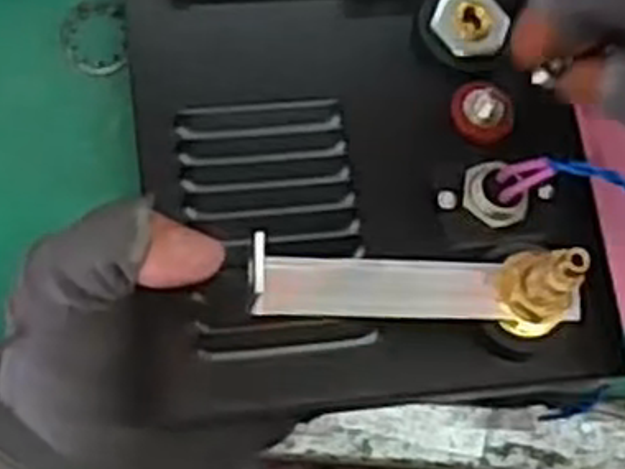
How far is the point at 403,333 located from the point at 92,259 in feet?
0.293

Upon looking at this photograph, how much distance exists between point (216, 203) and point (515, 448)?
0.436 ft

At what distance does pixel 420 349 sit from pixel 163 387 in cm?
7.2

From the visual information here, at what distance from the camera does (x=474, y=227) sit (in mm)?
335

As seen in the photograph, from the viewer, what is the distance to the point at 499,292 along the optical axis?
0.315 m

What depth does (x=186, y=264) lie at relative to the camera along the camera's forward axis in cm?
29.2

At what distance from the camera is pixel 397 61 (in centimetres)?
35.0

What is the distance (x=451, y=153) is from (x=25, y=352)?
13.1cm

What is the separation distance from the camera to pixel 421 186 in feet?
1.107

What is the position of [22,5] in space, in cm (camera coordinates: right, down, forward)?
(-9.0, -7.1, 35.9)

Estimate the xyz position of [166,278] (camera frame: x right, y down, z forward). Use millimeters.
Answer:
(-36, 11, 291)

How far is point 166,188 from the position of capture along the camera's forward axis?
0.327m

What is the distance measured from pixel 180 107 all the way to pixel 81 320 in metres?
0.071

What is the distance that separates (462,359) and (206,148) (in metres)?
0.093

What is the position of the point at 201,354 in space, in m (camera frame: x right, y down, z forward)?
(-0.030, 0.032, 0.316)

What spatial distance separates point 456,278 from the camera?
1.037 feet

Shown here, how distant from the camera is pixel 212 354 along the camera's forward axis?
317 millimetres

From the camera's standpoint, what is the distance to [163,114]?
33.2cm
